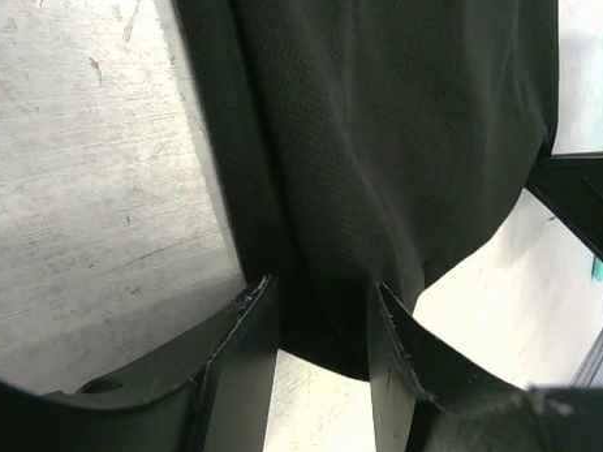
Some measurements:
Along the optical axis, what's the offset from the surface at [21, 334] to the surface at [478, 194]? 11.3 cm
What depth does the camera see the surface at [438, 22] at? 18.4 cm
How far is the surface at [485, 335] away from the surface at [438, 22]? 19.7 cm
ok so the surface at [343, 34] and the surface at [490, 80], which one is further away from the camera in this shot The surface at [490, 80]
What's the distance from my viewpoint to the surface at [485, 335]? 30.6 cm
